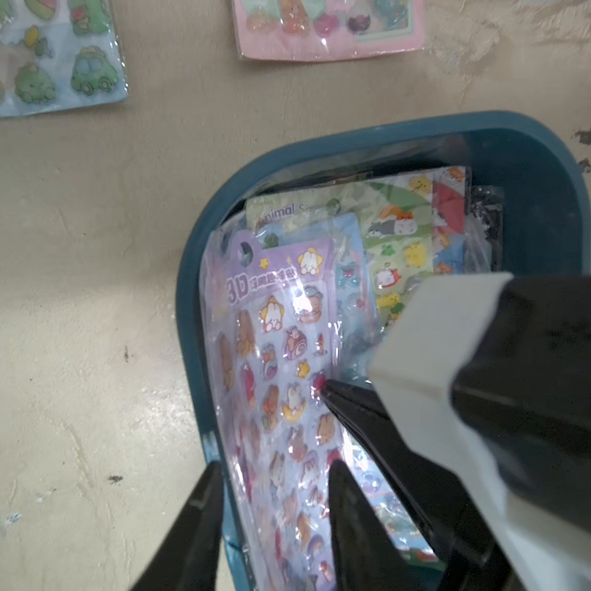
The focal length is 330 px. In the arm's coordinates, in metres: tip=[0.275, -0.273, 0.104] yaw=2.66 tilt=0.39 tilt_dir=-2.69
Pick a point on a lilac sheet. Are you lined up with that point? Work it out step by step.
Lilac sheet: at (282, 358)
Going straight down, the gripper lands at: (252, 392)
Offset right in the image: about 0.015 m
Offset up in the image: about 0.009 m
Image right, in the arm's axes = (cos(yaw), sin(yaw)) = (cos(2.66), sin(2.66)) = (-0.886, 0.463)
Image up, in the arm's axes = (-sin(yaw), cos(yaw)) = (-0.463, -0.886)
Move = offset right * image right + offset up * image up = 0.015 * (-0.886, 0.463) + 0.009 * (-0.463, -0.886) = (-0.017, -0.001) m
Goal = tip + move = (0.275, -0.273) + (-0.017, -0.001) = (0.258, -0.274) m
Distance to move = sqrt((-0.017)^2 + (-0.001)^2) = 0.017 m
Lined up (within 0.02 m)? 0.017 < 0.02, so yes
